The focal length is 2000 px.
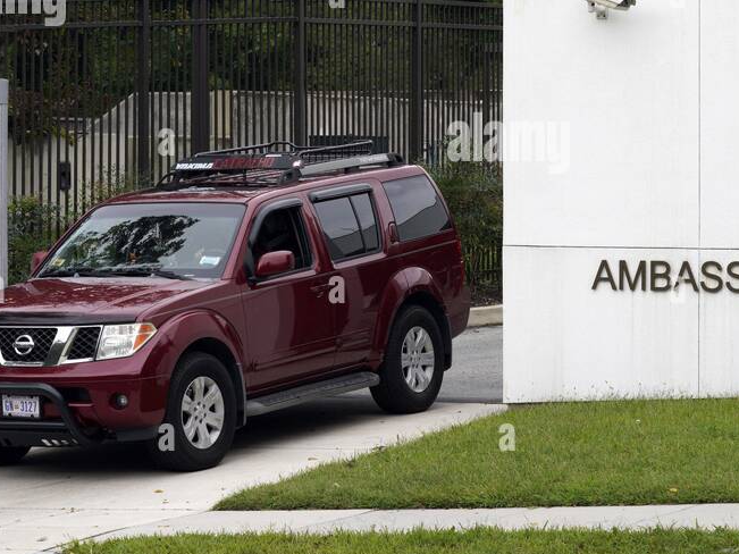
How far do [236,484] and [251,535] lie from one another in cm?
226

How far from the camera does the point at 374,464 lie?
1229 cm

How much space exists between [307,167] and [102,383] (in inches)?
120

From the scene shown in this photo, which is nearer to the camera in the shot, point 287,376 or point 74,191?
point 287,376

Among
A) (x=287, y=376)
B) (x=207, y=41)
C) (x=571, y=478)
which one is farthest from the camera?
(x=207, y=41)

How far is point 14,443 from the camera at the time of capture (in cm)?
1297

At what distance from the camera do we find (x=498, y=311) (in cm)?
2164

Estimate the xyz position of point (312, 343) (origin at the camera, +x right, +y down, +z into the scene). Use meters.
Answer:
(-0.40, 0.47, 14.12)

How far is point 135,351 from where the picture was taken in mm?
12558

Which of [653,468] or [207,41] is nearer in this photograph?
[653,468]

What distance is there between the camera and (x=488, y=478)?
452 inches

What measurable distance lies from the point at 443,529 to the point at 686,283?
507 cm

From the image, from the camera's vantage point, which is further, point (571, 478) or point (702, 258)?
point (702, 258)

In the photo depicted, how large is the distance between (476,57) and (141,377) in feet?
35.1

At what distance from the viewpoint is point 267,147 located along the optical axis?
1578cm

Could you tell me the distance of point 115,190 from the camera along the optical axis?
67.5ft

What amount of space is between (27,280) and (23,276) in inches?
221

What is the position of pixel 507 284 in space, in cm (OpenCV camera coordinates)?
(105, 6, 1520)

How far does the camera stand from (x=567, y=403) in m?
14.7

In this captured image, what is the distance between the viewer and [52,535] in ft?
36.4

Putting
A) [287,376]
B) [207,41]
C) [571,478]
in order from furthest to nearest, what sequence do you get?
1. [207,41]
2. [287,376]
3. [571,478]

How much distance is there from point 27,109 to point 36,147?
1.43ft

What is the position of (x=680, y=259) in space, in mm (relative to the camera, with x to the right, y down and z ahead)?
(2296, -127, 14656)
